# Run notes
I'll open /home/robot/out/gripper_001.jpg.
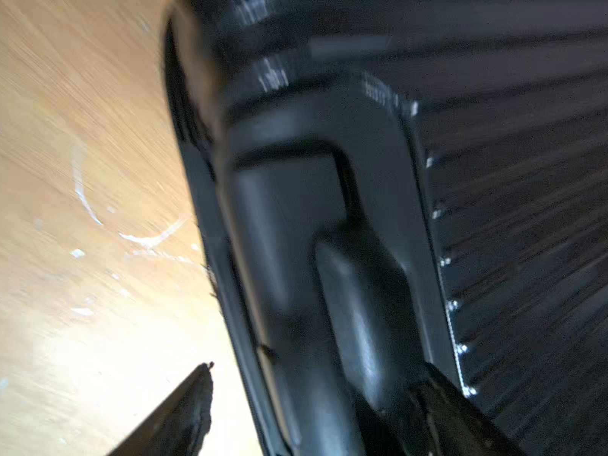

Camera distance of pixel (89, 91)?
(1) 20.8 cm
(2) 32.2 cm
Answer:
(1) 20.8 cm
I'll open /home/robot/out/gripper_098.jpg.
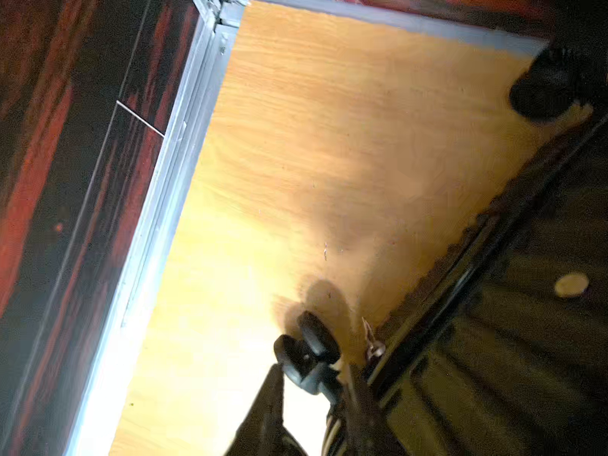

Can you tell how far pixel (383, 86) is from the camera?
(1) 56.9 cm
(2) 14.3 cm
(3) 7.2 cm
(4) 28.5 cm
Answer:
(4) 28.5 cm
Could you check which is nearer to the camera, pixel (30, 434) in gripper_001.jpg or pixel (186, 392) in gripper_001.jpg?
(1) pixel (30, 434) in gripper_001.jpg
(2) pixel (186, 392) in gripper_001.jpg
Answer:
(2) pixel (186, 392) in gripper_001.jpg
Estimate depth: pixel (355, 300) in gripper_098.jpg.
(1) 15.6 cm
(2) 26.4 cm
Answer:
(2) 26.4 cm
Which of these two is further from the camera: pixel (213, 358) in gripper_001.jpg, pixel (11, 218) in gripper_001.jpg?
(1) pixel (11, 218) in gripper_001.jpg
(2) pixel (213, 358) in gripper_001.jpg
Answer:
(2) pixel (213, 358) in gripper_001.jpg
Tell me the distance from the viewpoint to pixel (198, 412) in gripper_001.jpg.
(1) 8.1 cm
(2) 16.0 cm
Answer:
(1) 8.1 cm
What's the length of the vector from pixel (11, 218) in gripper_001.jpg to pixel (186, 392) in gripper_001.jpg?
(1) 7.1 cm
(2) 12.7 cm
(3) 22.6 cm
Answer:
(3) 22.6 cm
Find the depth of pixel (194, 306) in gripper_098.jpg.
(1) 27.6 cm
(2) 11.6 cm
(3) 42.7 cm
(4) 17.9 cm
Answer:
(1) 27.6 cm
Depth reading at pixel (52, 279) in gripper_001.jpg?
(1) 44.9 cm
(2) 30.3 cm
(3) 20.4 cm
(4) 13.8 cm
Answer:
(3) 20.4 cm
